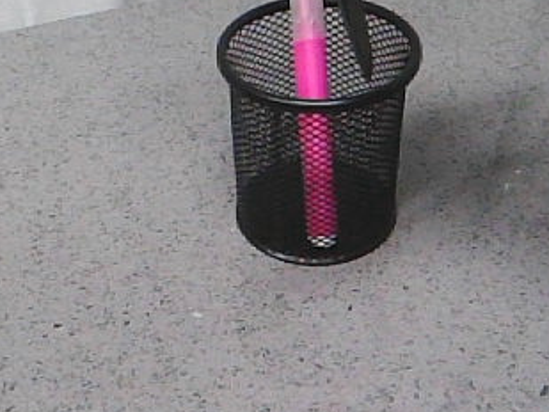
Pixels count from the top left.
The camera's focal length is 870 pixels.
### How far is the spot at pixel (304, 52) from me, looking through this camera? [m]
Around 0.396 m.

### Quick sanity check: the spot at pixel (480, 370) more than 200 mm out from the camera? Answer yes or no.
Yes.

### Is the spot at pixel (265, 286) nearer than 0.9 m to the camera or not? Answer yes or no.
Yes.

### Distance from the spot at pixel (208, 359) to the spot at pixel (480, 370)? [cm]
Close to 11.6 cm.

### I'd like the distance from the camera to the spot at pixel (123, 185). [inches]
Estimated at 18.2 in.

